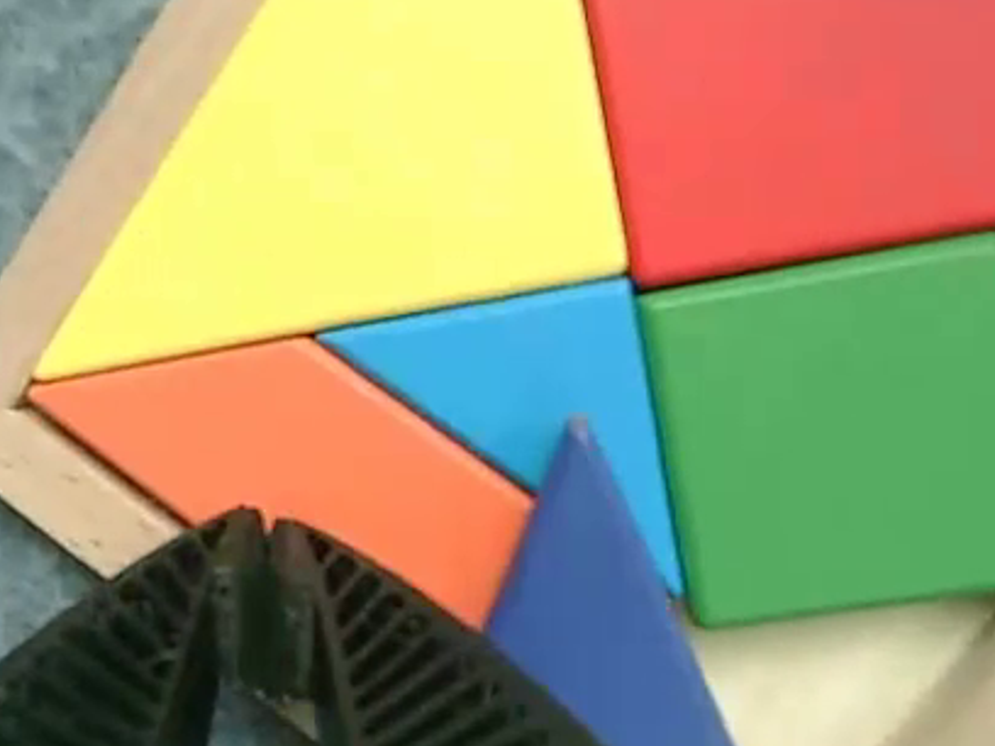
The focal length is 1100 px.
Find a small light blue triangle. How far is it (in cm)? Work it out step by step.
Location: (523, 371)
Edges: (496, 467), (628, 283)
Size in pixels = √((628 − 496)² + (467 − 283)²) = 226 px
Real size ≈ 2.4 cm
Depth = focal length × real size / size in pixels = 1100 × 2.4 / 226 = 11.7 cm
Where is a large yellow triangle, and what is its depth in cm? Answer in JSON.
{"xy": [388, 113], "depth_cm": 11.8}
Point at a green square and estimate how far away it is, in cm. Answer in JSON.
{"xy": [840, 420], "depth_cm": 11.1}
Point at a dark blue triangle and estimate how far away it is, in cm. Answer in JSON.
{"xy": [608, 630], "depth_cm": 10.8}
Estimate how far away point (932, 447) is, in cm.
10.9
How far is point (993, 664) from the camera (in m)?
0.113
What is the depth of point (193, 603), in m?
0.106
